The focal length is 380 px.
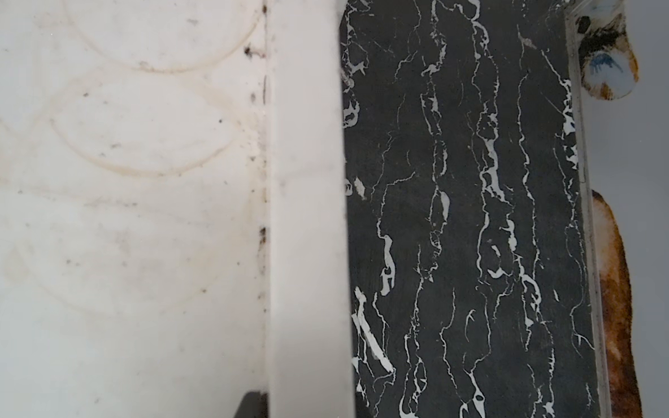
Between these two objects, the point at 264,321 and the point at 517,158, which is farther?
the point at 517,158

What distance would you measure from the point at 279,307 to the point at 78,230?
2.40 inches

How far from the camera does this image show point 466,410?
348 millimetres

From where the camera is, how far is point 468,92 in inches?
16.39

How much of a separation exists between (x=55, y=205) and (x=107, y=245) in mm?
17

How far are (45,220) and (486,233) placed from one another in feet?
1.205

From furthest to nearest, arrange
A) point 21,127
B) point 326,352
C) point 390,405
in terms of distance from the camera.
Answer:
point 390,405 → point 21,127 → point 326,352

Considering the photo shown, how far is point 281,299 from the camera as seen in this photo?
7.8 centimetres

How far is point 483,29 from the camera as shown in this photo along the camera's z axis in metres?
0.437

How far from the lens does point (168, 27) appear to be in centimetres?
10.9

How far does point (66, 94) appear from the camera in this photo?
0.101 meters

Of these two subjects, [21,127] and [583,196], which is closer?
[21,127]

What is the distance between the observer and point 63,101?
0.331ft

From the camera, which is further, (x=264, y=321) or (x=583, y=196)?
(x=583, y=196)

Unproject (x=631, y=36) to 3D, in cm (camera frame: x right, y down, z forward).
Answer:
(32.6, -17.8, 44.4)

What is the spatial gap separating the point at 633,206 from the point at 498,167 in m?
0.149

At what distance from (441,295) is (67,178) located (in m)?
0.327

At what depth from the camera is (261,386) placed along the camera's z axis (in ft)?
0.328

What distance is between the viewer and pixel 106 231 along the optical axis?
0.098 meters

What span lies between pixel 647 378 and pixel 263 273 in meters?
0.444

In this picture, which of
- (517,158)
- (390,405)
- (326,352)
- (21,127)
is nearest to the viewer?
(326,352)

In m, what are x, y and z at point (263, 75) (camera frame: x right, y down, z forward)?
(-0.022, -0.037, 0.112)

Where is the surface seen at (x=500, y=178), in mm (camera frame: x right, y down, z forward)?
(167, -29, 402)
